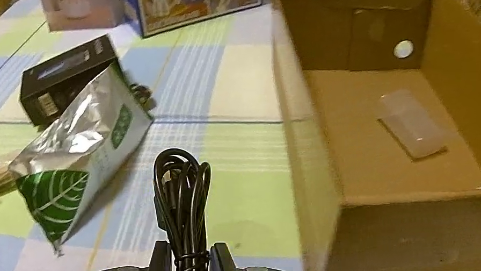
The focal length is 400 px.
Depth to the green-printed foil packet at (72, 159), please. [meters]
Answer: Around 0.34 meters
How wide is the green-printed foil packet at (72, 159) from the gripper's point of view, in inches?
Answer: Around 3 inches
